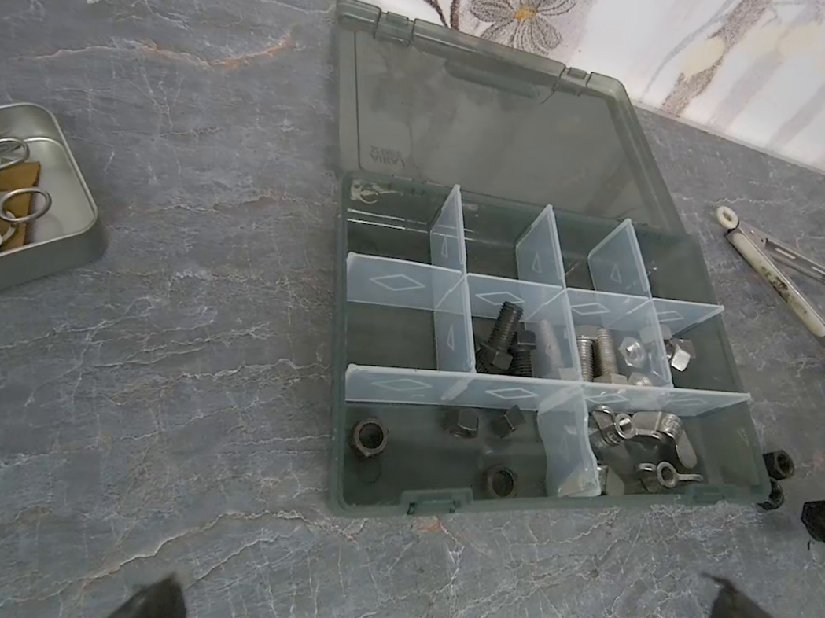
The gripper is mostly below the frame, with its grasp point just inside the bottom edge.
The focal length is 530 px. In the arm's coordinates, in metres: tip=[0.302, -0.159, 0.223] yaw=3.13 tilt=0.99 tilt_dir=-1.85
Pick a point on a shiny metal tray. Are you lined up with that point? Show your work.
Shiny metal tray: pixel (66, 244)
Where the gripper would land, going straight down: (281, 604)
Error right in the picture ≈ -0.136 m
Error up in the picture ≈ 0.160 m
Picture right, in the arm's axes = (cos(yaw), sin(yaw)) = (cos(3.13), sin(3.13)) = (-1.000, 0.012)
Picture up, in the arm's axes = (-sin(yaw), cos(yaw)) = (-0.012, -1.000)
Move = error right × picture right + error up × picture up = -0.136 × (-1.000, 0.012) + 0.160 × (-0.012, -1.000) = (0.134, -0.162) m
Target = tip + move = (0.302, -0.159) + (0.134, -0.162) = (0.436, -0.321) m
Distance to move = √(0.134² + (-0.162)²) = 0.210 m
Lined up (within 0.02 m)? 0.210 ≥ 0.02, so no
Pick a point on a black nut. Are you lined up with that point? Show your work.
Black nut: pixel (370, 435)
Where the gripper would land, going straight down: (281, 604)
Error right in the picture ≈ 0.040 m
Error up in the picture ≈ 0.083 m
Picture right, in the arm's axes = (cos(yaw), sin(yaw)) = (cos(3.13), sin(3.13)) = (-1.000, 0.012)
Picture up, in the arm's axes = (-sin(yaw), cos(yaw)) = (-0.012, -1.000)
Move = error right × picture right + error up × picture up = 0.040 × (-1.000, 0.012) + 0.083 × (-0.012, -1.000) = (-0.041, -0.083) m
Target = tip + move = (0.302, -0.159) + (-0.041, -0.083) = (0.261, -0.242) m
Distance to move = √((-0.041)² + (-0.083)²) = 0.093 m
Lined up (within 0.02 m)? 0.093 ≥ 0.02, so no
